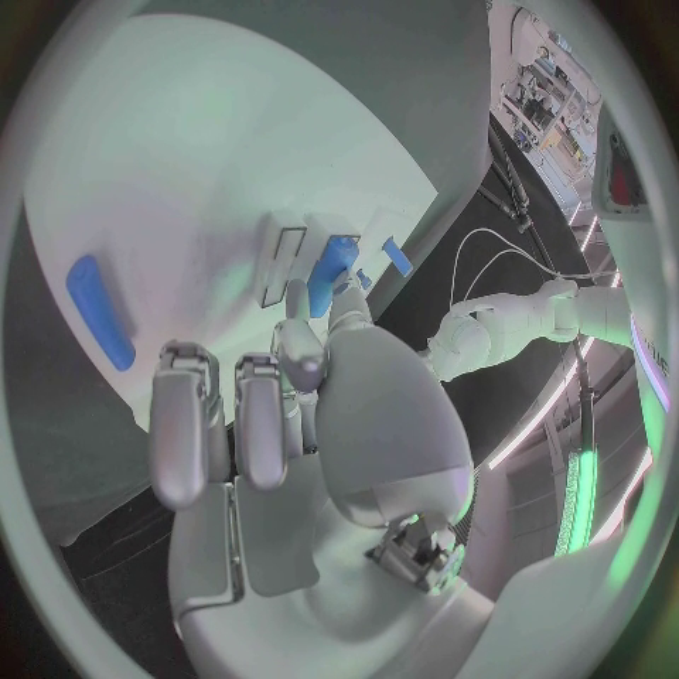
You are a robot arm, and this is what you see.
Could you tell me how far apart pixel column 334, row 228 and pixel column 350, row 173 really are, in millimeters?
Around 32 mm.
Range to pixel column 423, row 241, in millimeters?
Around 405 mm.
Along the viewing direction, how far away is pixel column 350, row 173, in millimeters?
Around 108 mm.
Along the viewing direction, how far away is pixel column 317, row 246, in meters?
Around 0.120 m.
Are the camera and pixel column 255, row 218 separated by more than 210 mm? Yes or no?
No.
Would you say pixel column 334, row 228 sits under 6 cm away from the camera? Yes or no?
No.
